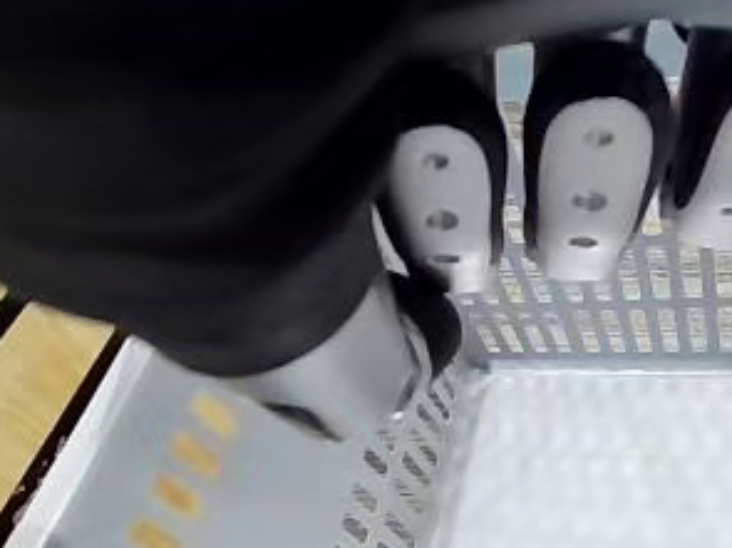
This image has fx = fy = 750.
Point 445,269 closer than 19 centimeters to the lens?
Yep.
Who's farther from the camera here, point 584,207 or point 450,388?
Point 450,388.
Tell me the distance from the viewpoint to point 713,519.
Approx. 31.6 centimeters.
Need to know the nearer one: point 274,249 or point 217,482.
Point 274,249.
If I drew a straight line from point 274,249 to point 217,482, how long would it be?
Approx. 19.5 centimeters.
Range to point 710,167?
Approx. 8.9 centimeters.
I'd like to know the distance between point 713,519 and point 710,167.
Approx. 28.1 centimeters.
